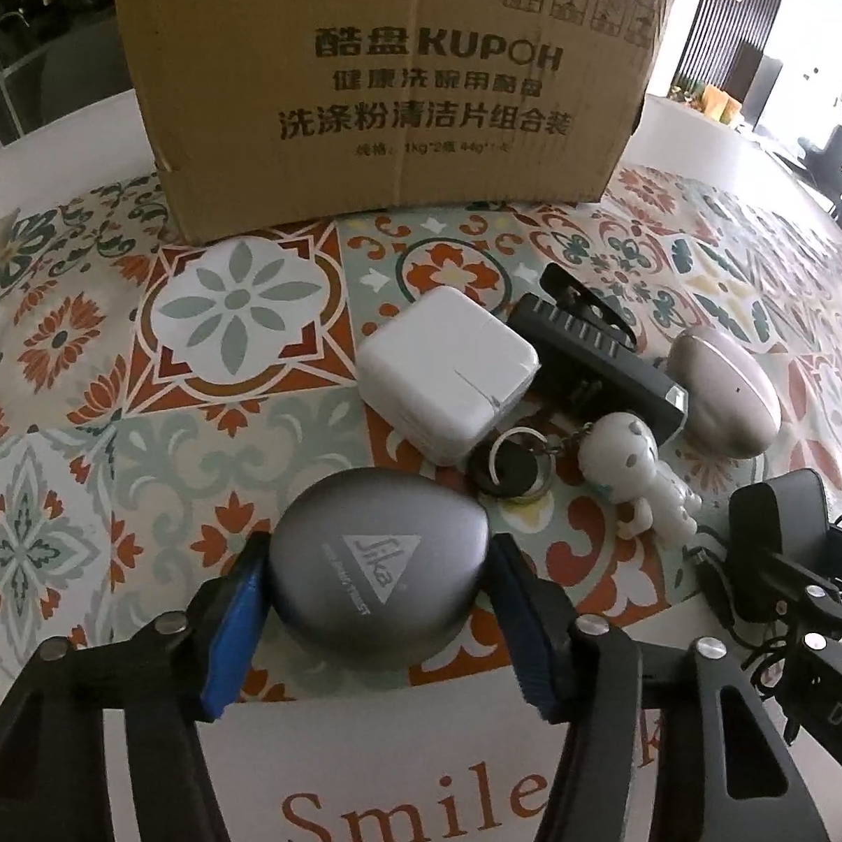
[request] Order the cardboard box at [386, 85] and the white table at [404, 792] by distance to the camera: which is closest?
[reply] white table
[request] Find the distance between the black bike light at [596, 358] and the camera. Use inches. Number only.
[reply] 5.0
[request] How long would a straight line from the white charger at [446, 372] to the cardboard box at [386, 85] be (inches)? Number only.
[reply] 4.7
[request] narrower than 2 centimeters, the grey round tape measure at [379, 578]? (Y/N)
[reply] N
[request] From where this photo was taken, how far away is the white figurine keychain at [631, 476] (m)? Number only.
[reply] 0.114
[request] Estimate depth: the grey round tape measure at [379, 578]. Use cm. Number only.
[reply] 9.6
